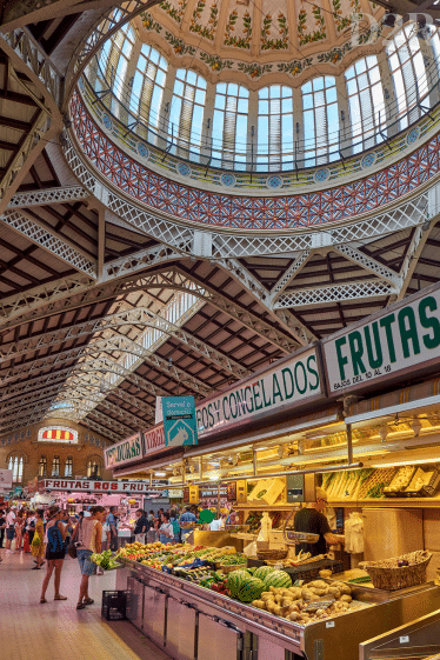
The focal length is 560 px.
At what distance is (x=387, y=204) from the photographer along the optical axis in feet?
49.4

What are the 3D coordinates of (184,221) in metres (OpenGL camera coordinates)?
(-1.03, 3.11, -15.94)

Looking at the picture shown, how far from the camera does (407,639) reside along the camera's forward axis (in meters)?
3.42

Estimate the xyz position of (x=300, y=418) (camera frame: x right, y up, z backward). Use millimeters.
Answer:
(776, -849, -5388)

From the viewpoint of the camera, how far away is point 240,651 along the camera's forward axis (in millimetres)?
4553

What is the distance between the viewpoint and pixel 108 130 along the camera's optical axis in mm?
14862

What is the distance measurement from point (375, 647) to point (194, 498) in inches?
421

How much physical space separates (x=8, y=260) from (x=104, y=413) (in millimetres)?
32260

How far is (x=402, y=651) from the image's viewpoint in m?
3.38

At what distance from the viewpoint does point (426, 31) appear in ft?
24.9

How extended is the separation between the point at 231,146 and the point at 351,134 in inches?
157

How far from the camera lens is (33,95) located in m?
7.38

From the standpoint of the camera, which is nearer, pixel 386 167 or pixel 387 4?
pixel 387 4

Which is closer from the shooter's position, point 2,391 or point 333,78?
point 333,78

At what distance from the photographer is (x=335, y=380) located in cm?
479

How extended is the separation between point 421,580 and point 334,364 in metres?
1.81

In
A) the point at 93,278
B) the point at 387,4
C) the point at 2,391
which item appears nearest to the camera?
the point at 387,4

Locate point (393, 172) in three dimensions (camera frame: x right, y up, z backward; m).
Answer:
(4.81, 4.37, -15.43)

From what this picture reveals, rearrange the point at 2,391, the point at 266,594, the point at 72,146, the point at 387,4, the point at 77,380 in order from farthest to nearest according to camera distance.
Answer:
the point at 77,380, the point at 2,391, the point at 72,146, the point at 387,4, the point at 266,594

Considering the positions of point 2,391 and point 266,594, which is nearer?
point 266,594

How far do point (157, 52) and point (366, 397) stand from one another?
16.1m

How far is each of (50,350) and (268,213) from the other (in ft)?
44.0

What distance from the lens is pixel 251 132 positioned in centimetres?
1904
